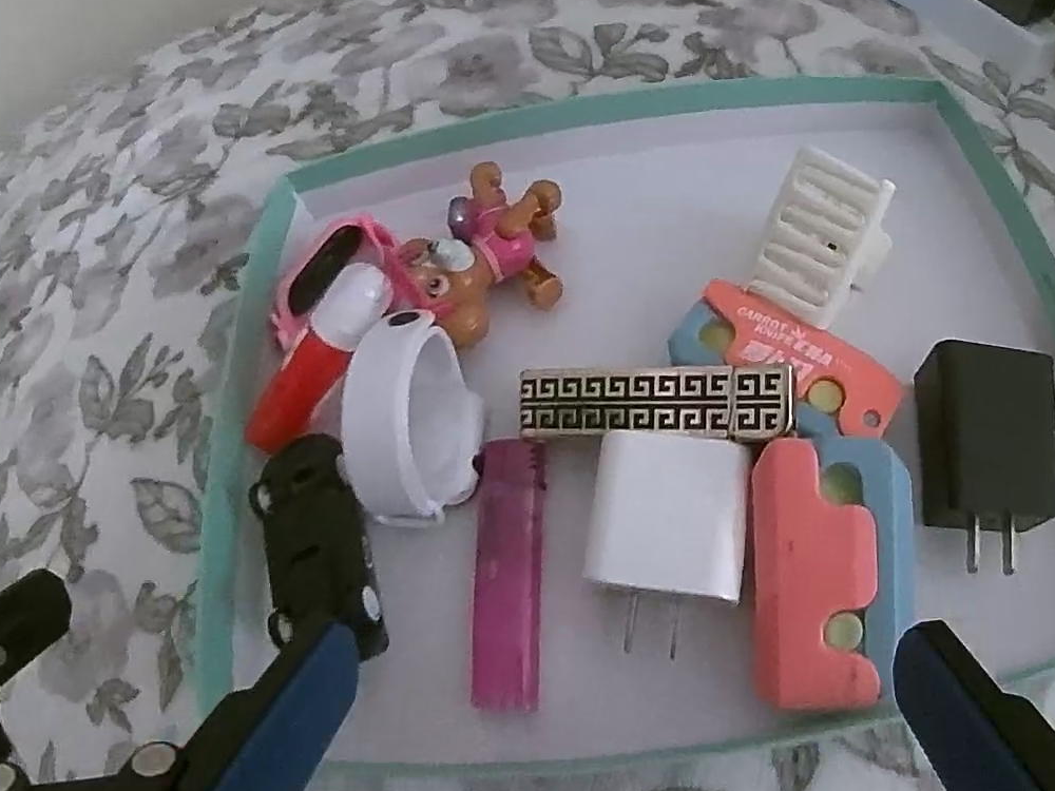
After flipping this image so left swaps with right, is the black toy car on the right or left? right
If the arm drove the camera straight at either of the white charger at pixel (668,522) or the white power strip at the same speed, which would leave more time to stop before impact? the white power strip
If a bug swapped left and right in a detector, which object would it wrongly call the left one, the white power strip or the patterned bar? the white power strip
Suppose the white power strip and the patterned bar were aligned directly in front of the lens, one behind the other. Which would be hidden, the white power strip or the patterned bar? the white power strip
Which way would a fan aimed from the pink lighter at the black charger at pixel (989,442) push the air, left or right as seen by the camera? right
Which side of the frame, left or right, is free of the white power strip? left
